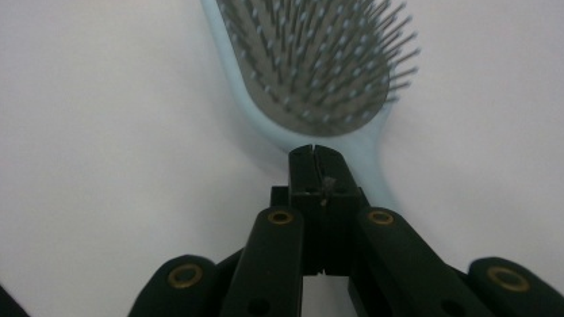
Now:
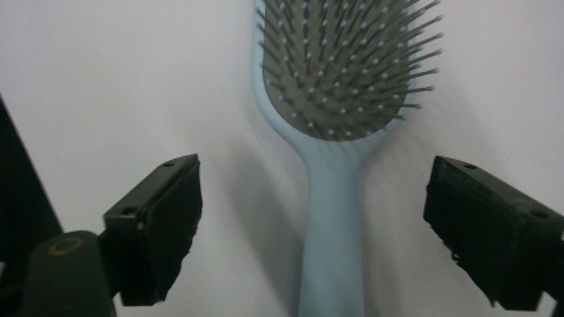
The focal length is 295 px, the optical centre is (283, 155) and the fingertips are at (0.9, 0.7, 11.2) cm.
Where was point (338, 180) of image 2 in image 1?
[363, 171]
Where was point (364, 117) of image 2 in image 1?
[363, 100]
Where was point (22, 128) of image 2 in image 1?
out of view
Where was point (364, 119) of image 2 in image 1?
[364, 103]
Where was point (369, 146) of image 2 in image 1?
[376, 128]
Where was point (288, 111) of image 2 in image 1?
[289, 119]
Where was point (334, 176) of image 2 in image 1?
[358, 168]
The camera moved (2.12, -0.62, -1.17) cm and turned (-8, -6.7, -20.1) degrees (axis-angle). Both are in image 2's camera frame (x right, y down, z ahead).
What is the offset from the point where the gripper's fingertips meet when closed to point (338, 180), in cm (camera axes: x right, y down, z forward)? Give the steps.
Match in image 1: (363, 171)
Lens distortion: small
Corrected for the turn = (363, 171) rotated by (8, 6.7, 20.1) degrees = (397, 164)
Shift in x = 397 - 338 = 59 px
Pixels from centre = 397 - 283 = 114 px
Depth = (focal length · move right - pixels from centre · move ahead) / shift = (295 · 2.12 - 114 · (-1.17)) / 59 = (625.4 - (-133.38)) / 59 = 758.78 / 59 = 12.9 cm
Right of the camera = (x - centre x) · depth / focal length = (338 - 283) · 12.9 / 295 = 2.4 cm
Down from the camera = (y - centre y) · depth / focal length = (180 - 155) · 12.9 / 295 = 1.1 cm
From the fingertips = (right, down, depth) - fingertips = (2.4, 1.1, 12.9) - (0.9, 0.7, 11.2) = (1.5, 0.4, 1.7) cm
Between the fingers? maybe
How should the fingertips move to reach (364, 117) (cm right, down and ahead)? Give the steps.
Match in image 1: (363, 100)
Lens distortion: small
Corrected for the turn = (363, 100) rotated by (8, 6.7, 20.1) degrees = (427, 93)
Shift in x = 427 - 364 = 63 px
Pixels from centre = 427 - 283 = 144 px
Depth = (focal length · move right - pixels from centre · move ahead) / shift = (295 · 2.12 - 144 · (-1.17)) / 63 = (625.4 - (-168.48)) / 63 = 793.88 / 63 = 12.6 cm
Right of the camera = (x - centre x) · depth / focal length = (364 - 283) · 12.6 / 295 = 3.5 cm
Down from the camera = (y - centre y) · depth / focal length = (117 - 155) · 12.6 / 295 = -1.6 cm
From the fingertips = (right, down, depth) - fingertips = (3.5, -1.6, 12.6) - (0.9, 0.7, 11.2) = (2.6, -2.3, 1.4) cm
Between the fingers? no
